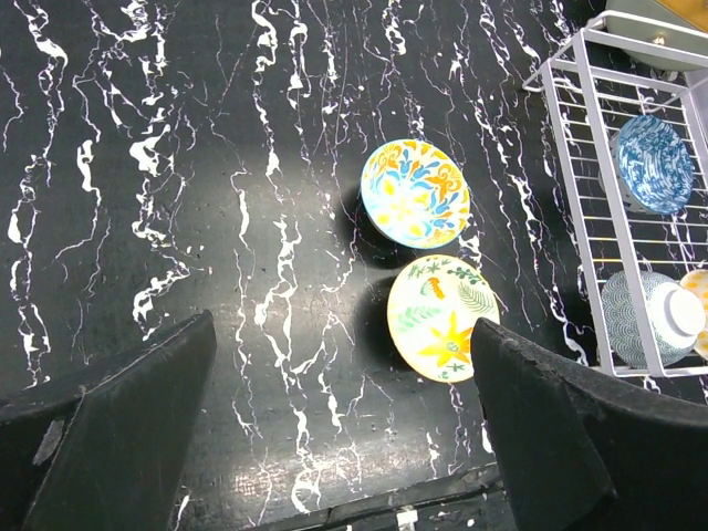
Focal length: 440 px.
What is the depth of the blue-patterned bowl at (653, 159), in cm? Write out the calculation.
True size ≈ 12.1 cm
Edges: (641, 115), (665, 214)
Size in pixels = √((665 - 641)² + (214 - 115)²) = 102 px
Depth = focal length × true size / size in pixels = 440 × 12.1 / 102 = 52.2 cm
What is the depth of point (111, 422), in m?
0.080
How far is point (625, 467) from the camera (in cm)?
7.0
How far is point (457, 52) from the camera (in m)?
0.583
